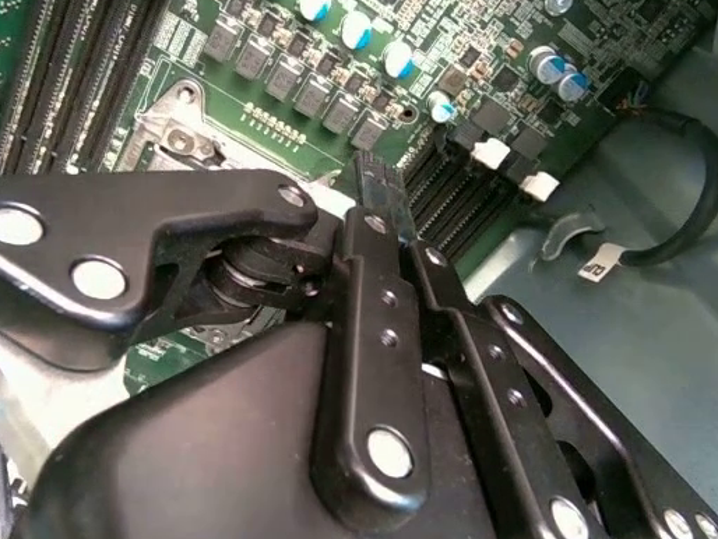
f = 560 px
Q1. I want to know how far the socket seen at (185,124) is from the camera.
[a] 0.355 meters
[b] 0.178 meters
A1. [b] 0.178 meters

Q2. depth from camera for the point at (206,6)
[a] 0.162 meters
[b] 0.083 meters
A2. [a] 0.162 meters

Q3. Is the point at (178,362) less than 0.1 meters from the camera?
[a] Yes
[b] No
A3. [b] No

Q4. Give me the direct distance from the point at (313,173) to the socket seen at (185,124).
[a] 0.045 meters
[b] 0.078 meters
A4. [a] 0.045 meters

